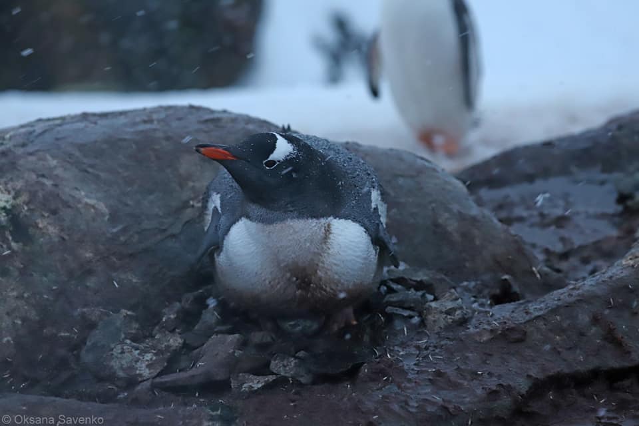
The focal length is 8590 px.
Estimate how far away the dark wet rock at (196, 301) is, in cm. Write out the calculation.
Edges: (180, 305), (211, 294)
Actual span ≈ 3.5 cm
Span in the image = sqrt((211 - 180)^2 + (305 - 294)^2) = 33 px
Distance from the camera = focal length * actual span / span in the image = 8590 * 3.5 / 33 = 911.1 cm
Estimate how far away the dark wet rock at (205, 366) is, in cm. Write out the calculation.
Edges: (162, 388), (238, 334)
Actual span ≈ 10.0 cm
Span in the image = sqrt((238 - 162)^2 + (388 - 334)^2) = 93 px
Distance from the camera = focal length * actual span / span in the image = 8590 * 10.0 / 93 = 923.7 cm
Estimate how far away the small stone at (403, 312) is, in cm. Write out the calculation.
Edges: (384, 309), (418, 315)
Actual span ≈ 3.7 cm
Span in the image = sqrt((418 - 384)^2 + (315 - 309)^2) = 35 px
Distance from the camera = focal length * actual span / span in the image = 8590 * 3.7 / 35 = 908.1 cm
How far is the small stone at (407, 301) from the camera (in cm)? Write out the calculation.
Edges: (386, 294), (428, 302)
Actual span ≈ 4.7 cm
Span in the image = sqrt((428 - 386)^2 + (302 - 294)^2) = 43 px
Distance from the camera = focal length * actual span / span in the image = 8590 * 4.7 / 43 = 938.9 cm
